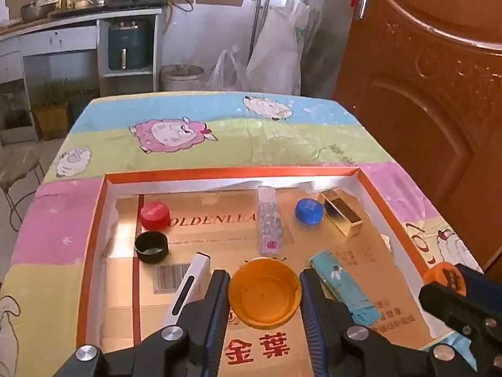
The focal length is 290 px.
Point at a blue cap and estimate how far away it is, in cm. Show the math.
Pixel: (309, 210)
Edge pixels: (295, 206), (322, 215)
Size in pixels = sqrt((322 - 295)^2 + (215 - 206)^2) = 28 px
Real size ≈ 3.1 cm
Distance = focal length * real size / size in pixels = 290 * 3.1 / 28 = 32.1 cm
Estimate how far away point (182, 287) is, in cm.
19.8
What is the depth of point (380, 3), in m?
0.708
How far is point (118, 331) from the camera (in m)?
0.184
